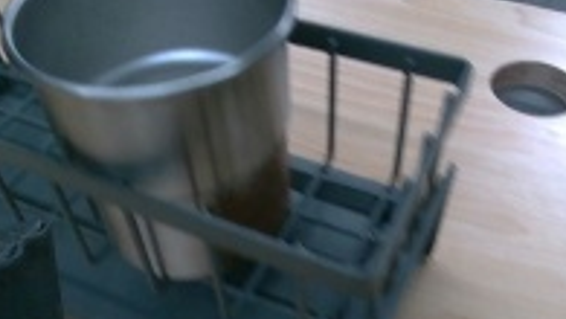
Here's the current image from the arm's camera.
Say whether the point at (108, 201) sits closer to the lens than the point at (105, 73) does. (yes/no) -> Yes
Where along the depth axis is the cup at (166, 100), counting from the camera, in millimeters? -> 156 mm
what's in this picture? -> a shiny silver cup standing in a dark wire rack on a pale wood-look surface.
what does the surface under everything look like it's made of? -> it looks like light-coloured wood.
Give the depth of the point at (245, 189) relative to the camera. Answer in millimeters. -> 191 mm
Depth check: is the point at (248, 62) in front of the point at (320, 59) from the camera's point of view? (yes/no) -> Yes
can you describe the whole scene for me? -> a silver metal-looking cup sits upright in a dark wire basket or rack, which rests on a light wood-look surface. there's a round hole in the surface off to the right, and something dark with a ragged edge shows at the lower left. the picture is a bit blurry.
